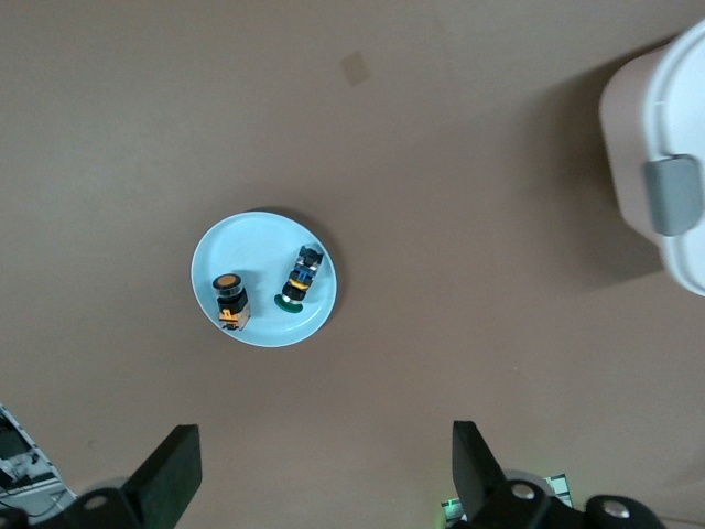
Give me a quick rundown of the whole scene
Two small toy figures lie on a light blue plate on a brownish surface. Part of a white container with a grey latch shows at the right edge. Dark gripper parts poke in along the bottom, with bits of electronics near the edge.
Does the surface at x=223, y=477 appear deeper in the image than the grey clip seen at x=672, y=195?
yes
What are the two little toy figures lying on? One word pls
Plate
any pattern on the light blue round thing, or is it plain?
Plain, solid light blue
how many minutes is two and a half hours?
150 minutes
